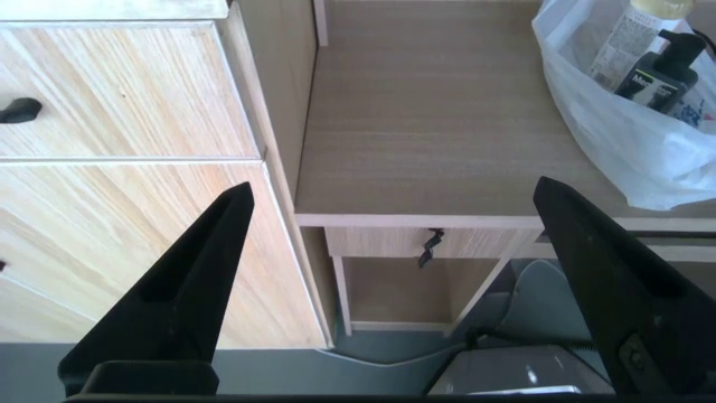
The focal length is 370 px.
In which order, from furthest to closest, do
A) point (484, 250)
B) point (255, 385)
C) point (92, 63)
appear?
1. point (255, 385)
2. point (484, 250)
3. point (92, 63)

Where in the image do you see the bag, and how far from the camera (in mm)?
(638, 134), 376 mm

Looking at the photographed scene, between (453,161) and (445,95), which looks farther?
(445,95)

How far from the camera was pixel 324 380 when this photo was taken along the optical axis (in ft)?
3.245

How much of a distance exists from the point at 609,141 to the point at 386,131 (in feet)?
0.863

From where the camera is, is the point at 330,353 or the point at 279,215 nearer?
the point at 279,215

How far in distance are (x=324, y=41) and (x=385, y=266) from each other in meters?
0.636

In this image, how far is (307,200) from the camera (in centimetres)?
44.5

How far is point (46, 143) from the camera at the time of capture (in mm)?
320

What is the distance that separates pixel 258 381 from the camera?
99.0 centimetres

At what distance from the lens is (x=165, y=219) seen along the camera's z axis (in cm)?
42.0

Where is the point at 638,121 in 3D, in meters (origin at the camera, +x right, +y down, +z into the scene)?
(0.288, -0.093, 0.374)

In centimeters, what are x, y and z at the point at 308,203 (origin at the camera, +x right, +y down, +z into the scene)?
(-5.5, -1.0, 44.3)

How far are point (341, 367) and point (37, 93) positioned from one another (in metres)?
0.913

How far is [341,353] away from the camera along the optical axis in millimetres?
1027

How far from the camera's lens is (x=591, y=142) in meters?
0.456

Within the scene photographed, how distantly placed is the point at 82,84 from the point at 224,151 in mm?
108

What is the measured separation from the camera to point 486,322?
106.5 cm
